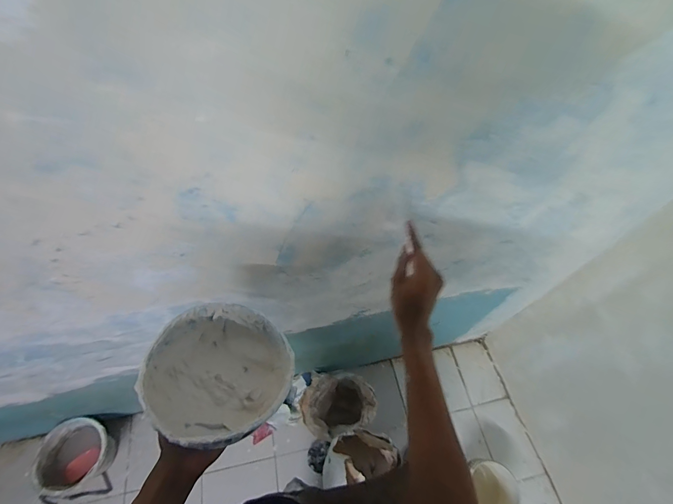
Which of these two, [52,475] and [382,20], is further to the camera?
[52,475]

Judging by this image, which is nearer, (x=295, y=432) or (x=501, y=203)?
(x=501, y=203)

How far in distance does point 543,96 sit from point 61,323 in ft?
3.12

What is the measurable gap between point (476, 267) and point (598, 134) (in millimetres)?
433

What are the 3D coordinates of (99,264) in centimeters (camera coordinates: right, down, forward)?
(-39.2, 2.0, 55.4)

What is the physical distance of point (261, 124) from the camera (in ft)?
1.23

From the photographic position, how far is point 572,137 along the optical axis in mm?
504

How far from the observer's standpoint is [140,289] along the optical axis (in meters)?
0.64

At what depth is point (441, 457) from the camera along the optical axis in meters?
0.45

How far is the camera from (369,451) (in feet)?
3.81

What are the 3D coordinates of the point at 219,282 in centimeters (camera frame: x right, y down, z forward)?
(-22.8, 5.9, 65.6)

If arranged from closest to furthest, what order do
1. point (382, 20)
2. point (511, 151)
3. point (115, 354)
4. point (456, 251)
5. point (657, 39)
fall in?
point (382, 20), point (657, 39), point (511, 151), point (456, 251), point (115, 354)

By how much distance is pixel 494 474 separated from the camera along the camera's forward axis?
4.463 feet

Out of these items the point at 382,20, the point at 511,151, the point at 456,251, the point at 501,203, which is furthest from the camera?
the point at 456,251

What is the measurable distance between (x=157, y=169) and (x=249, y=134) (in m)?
0.13

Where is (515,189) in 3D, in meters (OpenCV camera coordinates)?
(0.317, -0.112, 0.595)

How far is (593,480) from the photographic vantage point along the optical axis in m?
1.33

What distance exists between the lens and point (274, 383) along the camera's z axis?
504mm

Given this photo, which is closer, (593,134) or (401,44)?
(401,44)

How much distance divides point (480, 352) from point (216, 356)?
5.042 feet

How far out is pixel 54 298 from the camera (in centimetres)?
61.4

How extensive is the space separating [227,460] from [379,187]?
4.976 feet

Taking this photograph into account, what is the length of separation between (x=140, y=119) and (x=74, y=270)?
13.30 inches
